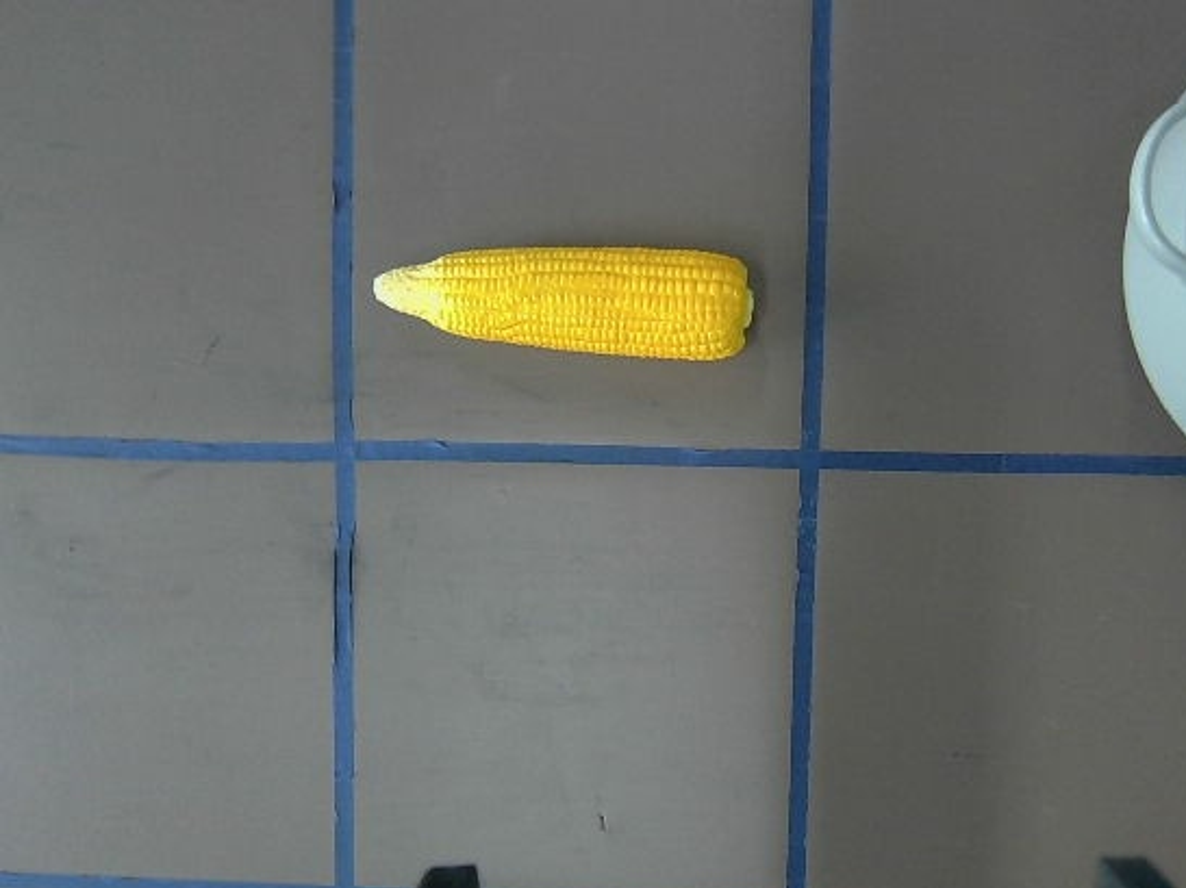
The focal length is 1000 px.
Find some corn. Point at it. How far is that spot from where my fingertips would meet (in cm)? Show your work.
Where the fingertips would meet: pixel (778, 885), depth ≈ 16.0 cm
Corn: pixel (635, 302), depth ≈ 46.5 cm
Forward = object depth − fingertip depth = 46.5 − 16.0 = 30.5 cm
Right of the fingertips ≈ -4.4 cm
Down from the fingertips ≈ -15.9 cm
Distance = √(forward² + right² + down²) = √(30.5² + (-4.4)² + (-15.9)²) = 34.7 cm
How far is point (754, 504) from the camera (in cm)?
51.6
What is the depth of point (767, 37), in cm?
49.9
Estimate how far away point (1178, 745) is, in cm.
51.7
